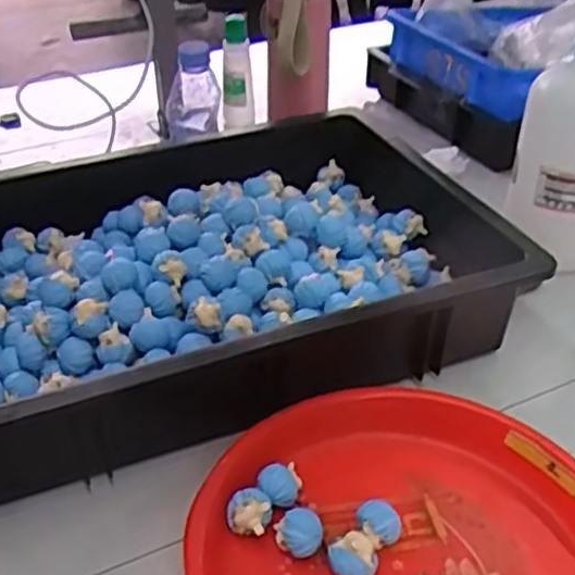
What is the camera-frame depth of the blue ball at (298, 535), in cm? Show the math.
Edge pixels: (298, 506), (298, 559)
Actual span across the view ~ 3.3 cm
Span in pixels = 559 - 506 = 53 px
Focal length ~ 760 px
Depth = focal length * actual span / span in pixels = 760 * 3.3 / 53 = 47.3 cm
